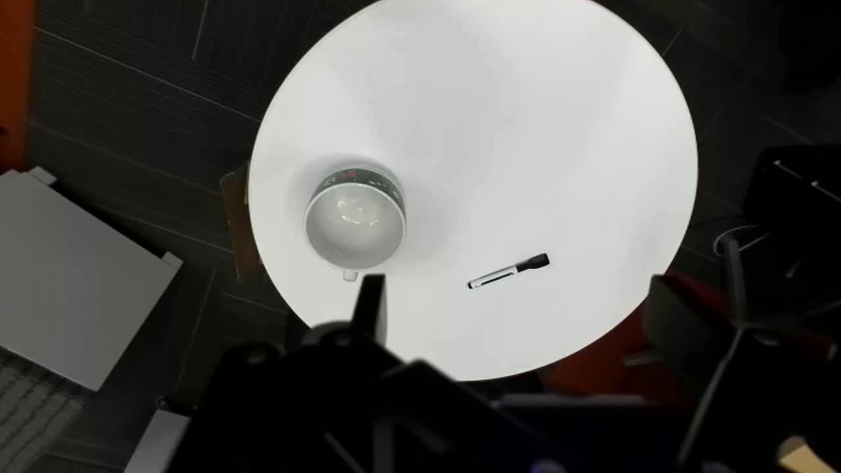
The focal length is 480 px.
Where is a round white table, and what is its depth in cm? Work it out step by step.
Pixel: (512, 132)
Edge pixels: (248, 190), (696, 190)
Span in the image = 696 - 248 = 448 px
Actual span ≈ 59.8 cm
Distance from the camera = focal length × actual span / span in the image = 480 × 59.8 / 448 = 64.1 cm
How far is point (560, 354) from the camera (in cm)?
80.5
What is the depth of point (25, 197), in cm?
118.4
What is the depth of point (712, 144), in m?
1.380
